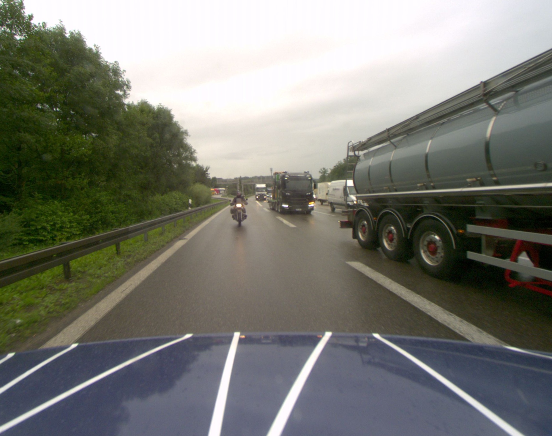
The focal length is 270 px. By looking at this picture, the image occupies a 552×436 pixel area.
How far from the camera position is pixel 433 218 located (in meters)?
6.22

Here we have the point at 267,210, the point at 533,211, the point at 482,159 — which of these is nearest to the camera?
the point at 533,211

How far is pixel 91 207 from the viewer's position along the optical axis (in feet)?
43.2

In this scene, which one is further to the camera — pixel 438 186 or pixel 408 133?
pixel 408 133

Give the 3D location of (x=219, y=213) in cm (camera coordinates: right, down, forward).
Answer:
(-503, -34, 2268)

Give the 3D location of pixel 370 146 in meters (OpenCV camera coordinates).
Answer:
(2.48, -1.96, 7.65)

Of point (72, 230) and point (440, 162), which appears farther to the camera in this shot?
point (72, 230)

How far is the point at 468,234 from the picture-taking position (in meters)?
5.17

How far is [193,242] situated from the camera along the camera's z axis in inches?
366

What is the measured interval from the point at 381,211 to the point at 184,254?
587 centimetres

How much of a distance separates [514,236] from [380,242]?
7.52 feet

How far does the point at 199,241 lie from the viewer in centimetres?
970

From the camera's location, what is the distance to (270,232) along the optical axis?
1186cm

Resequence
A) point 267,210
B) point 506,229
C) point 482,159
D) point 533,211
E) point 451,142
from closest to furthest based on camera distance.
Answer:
point 533,211 → point 482,159 → point 451,142 → point 506,229 → point 267,210

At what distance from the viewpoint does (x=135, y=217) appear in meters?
18.7

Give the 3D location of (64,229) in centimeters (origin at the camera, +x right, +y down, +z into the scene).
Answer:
(-922, 53, 1061)

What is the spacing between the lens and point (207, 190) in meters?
47.1

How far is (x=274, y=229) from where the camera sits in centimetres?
1254

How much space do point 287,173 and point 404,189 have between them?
15.3m

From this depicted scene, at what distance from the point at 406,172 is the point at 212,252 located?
210 inches

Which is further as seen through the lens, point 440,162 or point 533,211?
point 440,162

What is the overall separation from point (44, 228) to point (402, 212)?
12.8 metres

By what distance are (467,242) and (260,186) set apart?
62.3 metres
